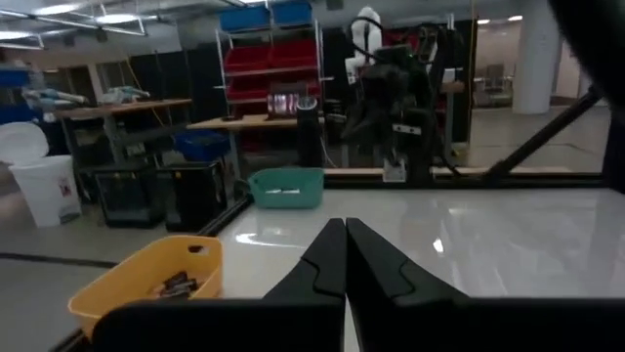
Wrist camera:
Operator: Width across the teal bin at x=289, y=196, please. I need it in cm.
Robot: roughly 15.0 centimetres
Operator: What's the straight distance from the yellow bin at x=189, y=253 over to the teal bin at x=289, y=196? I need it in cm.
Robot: roughly 25.1 centimetres
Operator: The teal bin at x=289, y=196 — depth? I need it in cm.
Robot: roughly 63.8 centimetres
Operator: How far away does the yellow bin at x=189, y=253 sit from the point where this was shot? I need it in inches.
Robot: roughly 16.8 inches
